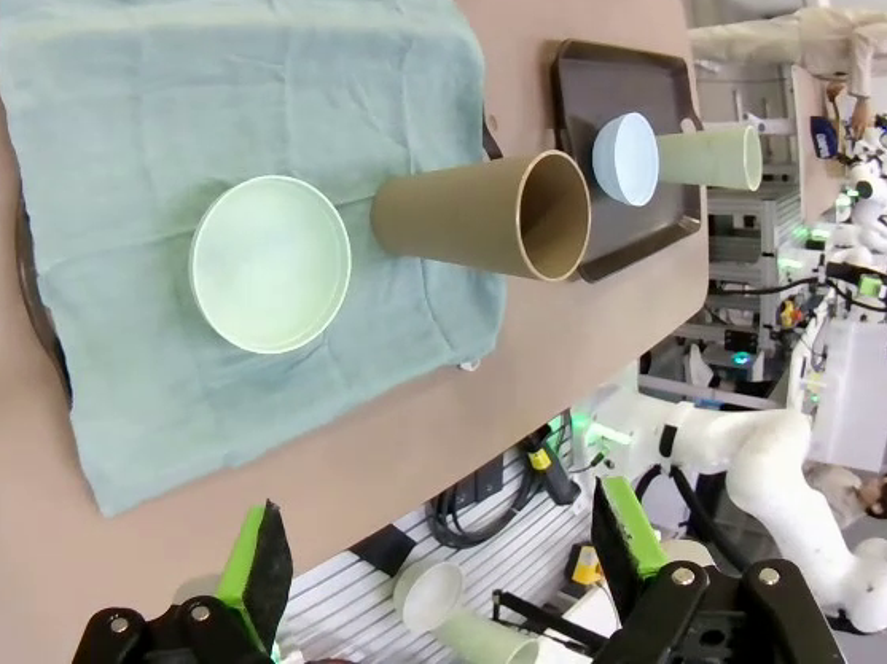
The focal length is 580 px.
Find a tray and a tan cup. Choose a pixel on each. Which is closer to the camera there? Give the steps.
Tray: at (601, 83), depth ≈ 68.5 cm
Tan cup: at (511, 214), depth ≈ 34.2 cm
Compare the depths: 34.2 < 68.5
Answer: tan cup
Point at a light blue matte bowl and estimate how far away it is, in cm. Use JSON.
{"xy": [626, 150], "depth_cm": 66.4}
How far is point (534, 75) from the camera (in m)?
0.63
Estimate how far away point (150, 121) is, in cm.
34.1
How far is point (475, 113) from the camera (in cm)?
52.6
